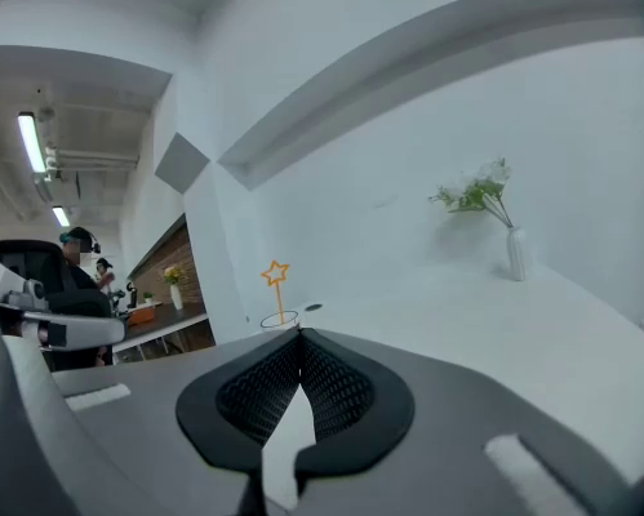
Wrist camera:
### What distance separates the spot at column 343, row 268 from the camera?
Looks like 71.0 centimeters.

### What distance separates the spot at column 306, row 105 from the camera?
Looks like 57.3 centimeters.

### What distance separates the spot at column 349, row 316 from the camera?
Looks like 53.7 centimeters.

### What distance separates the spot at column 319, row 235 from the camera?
Looks like 73.3 centimeters.

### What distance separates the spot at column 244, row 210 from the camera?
Looks like 84.2 centimeters.

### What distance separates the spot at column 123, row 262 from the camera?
Looks like 326.8 centimeters.

